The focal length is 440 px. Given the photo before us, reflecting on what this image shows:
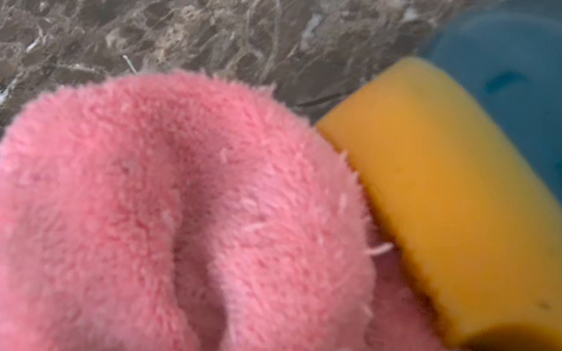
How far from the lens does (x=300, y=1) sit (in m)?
0.199

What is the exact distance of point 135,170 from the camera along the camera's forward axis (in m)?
0.073

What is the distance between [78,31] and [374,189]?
20.8 centimetres

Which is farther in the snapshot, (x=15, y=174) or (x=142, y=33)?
(x=142, y=33)

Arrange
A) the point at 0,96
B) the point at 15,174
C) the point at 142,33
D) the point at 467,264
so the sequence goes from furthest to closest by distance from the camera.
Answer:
the point at 0,96
the point at 142,33
the point at 467,264
the point at 15,174

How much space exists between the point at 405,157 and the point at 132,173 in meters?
0.059

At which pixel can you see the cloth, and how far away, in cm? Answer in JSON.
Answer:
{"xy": [156, 264], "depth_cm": 7.1}

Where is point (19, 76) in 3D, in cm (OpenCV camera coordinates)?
(-15.6, -5.6, 24.3)

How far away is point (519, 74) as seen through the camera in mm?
102

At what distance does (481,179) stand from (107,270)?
0.073m

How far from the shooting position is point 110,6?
0.236 m

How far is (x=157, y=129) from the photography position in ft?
0.251

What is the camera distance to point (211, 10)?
212mm

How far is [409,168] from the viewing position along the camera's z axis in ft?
0.331

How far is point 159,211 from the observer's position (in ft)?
0.241

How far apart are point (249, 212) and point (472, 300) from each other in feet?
0.148

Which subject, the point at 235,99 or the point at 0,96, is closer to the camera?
the point at 235,99

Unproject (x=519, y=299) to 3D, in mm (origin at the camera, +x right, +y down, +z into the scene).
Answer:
(42, 21, 86)
